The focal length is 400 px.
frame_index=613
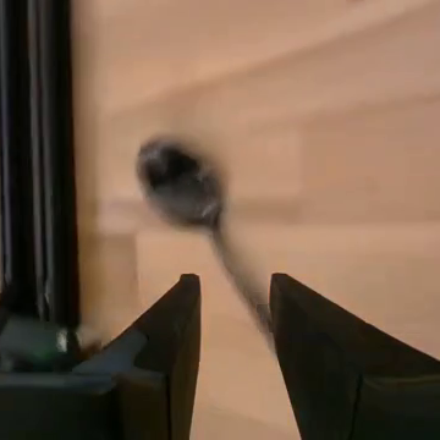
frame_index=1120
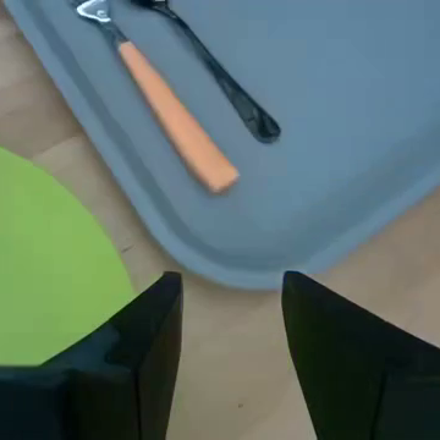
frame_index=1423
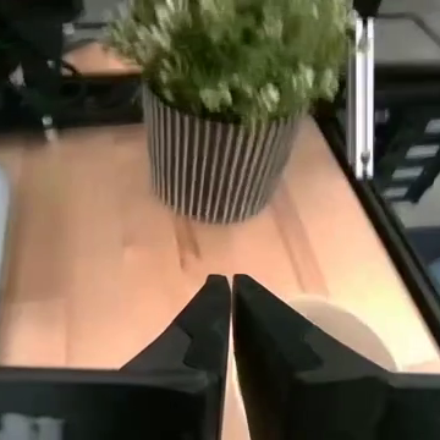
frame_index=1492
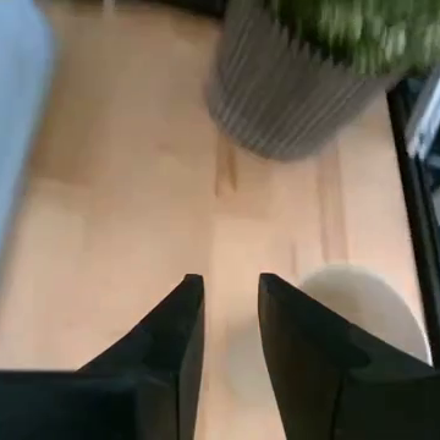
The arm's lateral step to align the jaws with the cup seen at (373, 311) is 83 millimeters to the right.
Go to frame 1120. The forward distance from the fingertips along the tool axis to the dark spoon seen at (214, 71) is 186 millimeters.
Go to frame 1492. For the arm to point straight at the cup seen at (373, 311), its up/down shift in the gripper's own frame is 56 millimeters down.
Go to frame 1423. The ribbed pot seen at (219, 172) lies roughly 205 millimeters from the fingertips.
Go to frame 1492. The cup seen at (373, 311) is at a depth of 204 millimeters.
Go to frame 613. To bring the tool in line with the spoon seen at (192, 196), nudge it left.
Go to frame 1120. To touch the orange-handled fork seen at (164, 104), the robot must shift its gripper 28 millimeters to the left, 42 millimeters up and 154 millimeters forward.
